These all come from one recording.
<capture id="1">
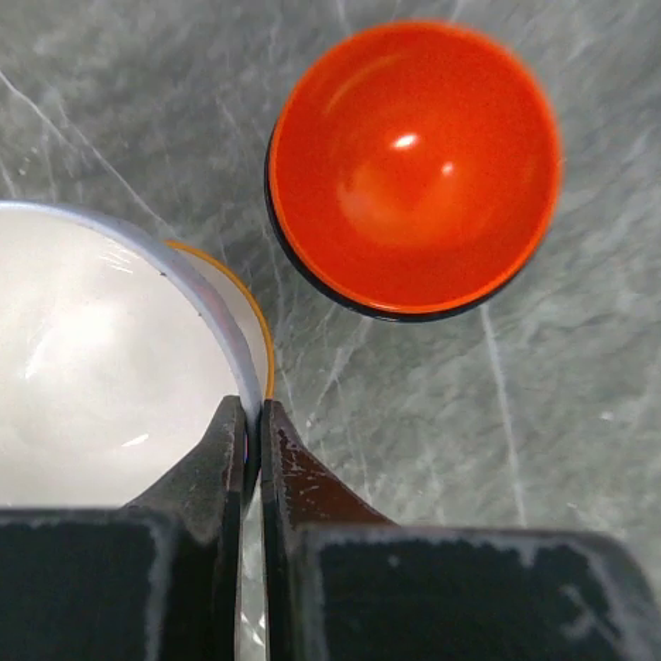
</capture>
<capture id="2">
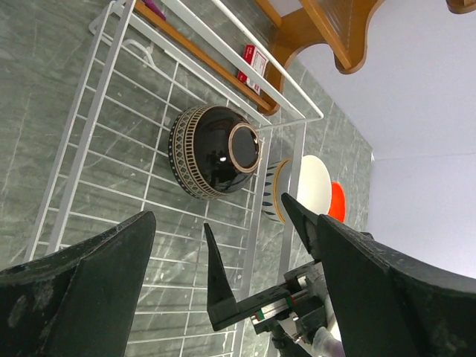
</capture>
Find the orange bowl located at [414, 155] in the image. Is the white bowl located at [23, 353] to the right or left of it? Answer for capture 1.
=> left
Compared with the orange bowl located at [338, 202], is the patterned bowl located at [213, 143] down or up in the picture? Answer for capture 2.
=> up
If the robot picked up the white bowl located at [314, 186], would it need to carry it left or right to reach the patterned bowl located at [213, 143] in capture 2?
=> left
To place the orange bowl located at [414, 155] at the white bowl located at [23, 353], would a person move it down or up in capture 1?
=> down
